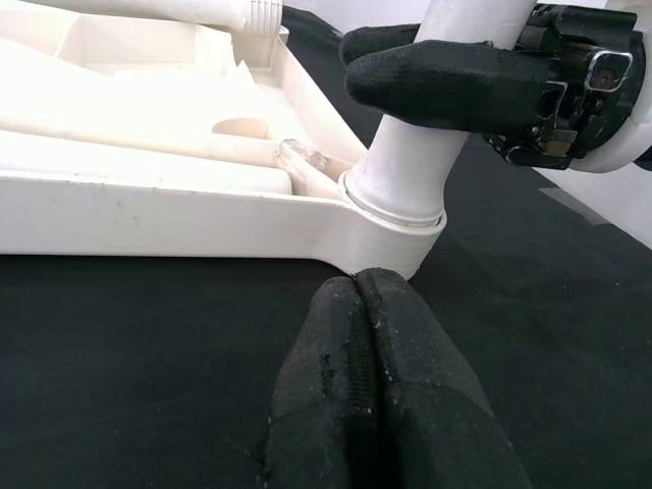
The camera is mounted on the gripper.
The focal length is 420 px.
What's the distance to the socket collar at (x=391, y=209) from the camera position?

18.7 cm.

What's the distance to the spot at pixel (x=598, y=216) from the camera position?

38.9 cm.

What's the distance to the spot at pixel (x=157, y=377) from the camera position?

15.2 cm.

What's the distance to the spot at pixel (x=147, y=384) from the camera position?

14.9 cm.

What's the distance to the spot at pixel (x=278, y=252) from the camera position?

20.2 cm.

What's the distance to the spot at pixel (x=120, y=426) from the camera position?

13.5 cm.

